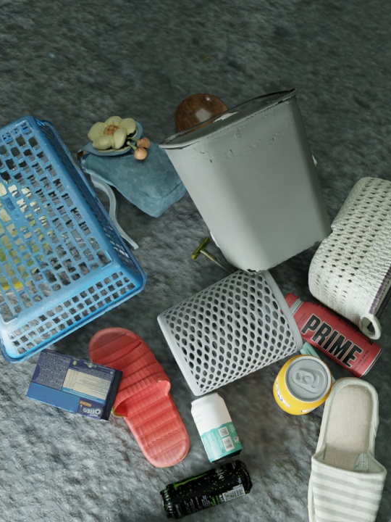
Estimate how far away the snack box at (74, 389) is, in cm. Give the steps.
Edge pixels: (33, 373), (115, 397)
Actual size across the line of sight ≈ 13.5 cm
Apparent size = √((115 − 33)² + (397 − 373)²) = 85 px
Focal length ≈ 660 px
Depth = focal length × actual size / apparent size = 660 × 13.5 / 85 = 104.8 cm
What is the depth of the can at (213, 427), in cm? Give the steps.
Edge pixels: (203, 395), (228, 459)
Actual size across the line of sight ≈ 10.7 cm
Apparent size = √((228 − 203)² + (459 − 395)²) = 69 px
Depth = focal length × actual size / apparent size = 660 × 10.7 / 69 = 102.3 cm
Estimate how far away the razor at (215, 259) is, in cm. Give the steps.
Edge pixels: (201, 240), (231, 274)
Actual size across the line of sight ≈ 7.7 cm
Apparent size = √((231 − 201)² + (274 − 240)²) = 45 px
Depth = focal length × actual size / apparent size = 660 × 7.7 / 45 = 112.9 cm
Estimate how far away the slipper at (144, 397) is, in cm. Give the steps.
Edge pixels: (112, 327), (168, 467)
Actual size across the line of sight ≈ 24.0 cm
Apparent size = √((168 − 112)² + (467 − 327)²) = 151 px
Depth = focal length × actual size / apparent size = 660 × 24.0 / 151 = 104.9 cm
